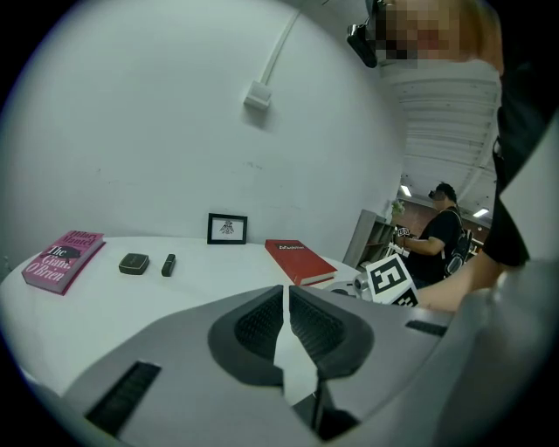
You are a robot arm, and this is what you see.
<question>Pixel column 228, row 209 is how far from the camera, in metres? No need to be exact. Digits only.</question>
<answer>0.50</answer>
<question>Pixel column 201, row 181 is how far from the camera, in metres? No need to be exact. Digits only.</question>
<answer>0.41</answer>
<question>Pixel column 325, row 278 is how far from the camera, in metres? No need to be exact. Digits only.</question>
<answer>0.40</answer>
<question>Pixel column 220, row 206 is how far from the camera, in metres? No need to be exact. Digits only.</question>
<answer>0.48</answer>
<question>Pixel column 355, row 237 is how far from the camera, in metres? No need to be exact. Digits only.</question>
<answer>1.03</answer>
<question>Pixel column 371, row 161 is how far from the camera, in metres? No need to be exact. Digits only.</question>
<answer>0.89</answer>
